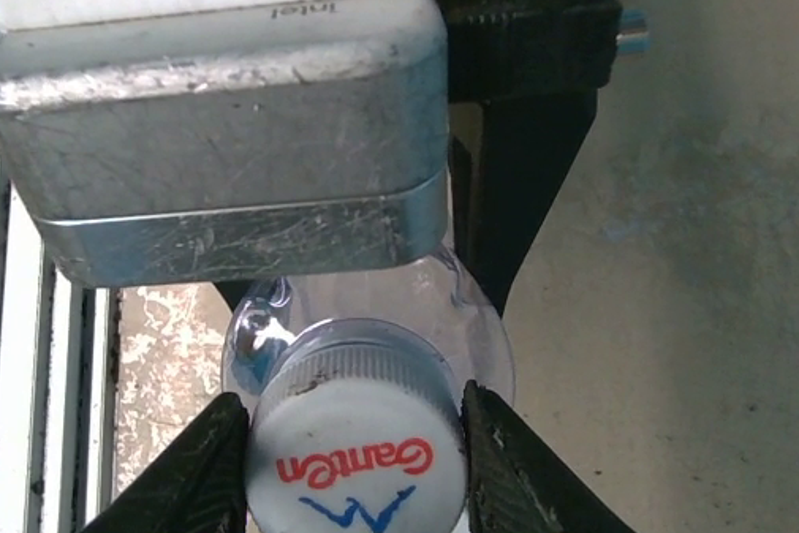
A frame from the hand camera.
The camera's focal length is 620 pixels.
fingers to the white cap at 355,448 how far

0.5 inches

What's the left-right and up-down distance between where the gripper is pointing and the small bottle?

left 0.0 inches; up 0.6 inches

